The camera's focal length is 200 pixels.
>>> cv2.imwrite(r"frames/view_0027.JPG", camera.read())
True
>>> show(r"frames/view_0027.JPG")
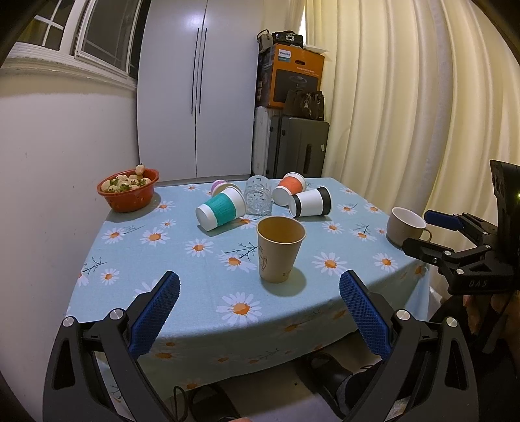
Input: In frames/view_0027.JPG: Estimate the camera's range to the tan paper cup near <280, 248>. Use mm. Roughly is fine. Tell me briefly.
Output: Roughly 259 millimetres from the viewpoint.
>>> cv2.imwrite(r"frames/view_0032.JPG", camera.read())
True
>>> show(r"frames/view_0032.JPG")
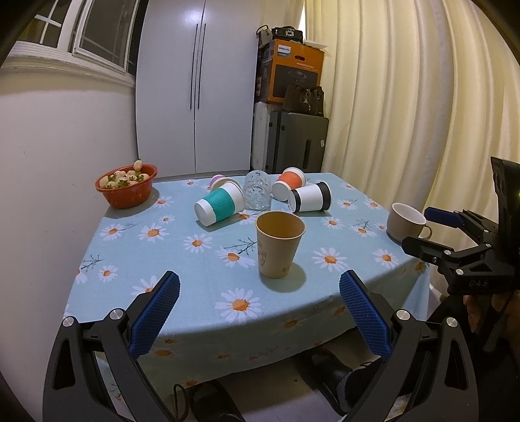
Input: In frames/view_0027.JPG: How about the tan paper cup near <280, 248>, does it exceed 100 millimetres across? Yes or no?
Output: no
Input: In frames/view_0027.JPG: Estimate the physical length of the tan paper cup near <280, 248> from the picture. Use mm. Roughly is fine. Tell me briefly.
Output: Looks like 101 millimetres.
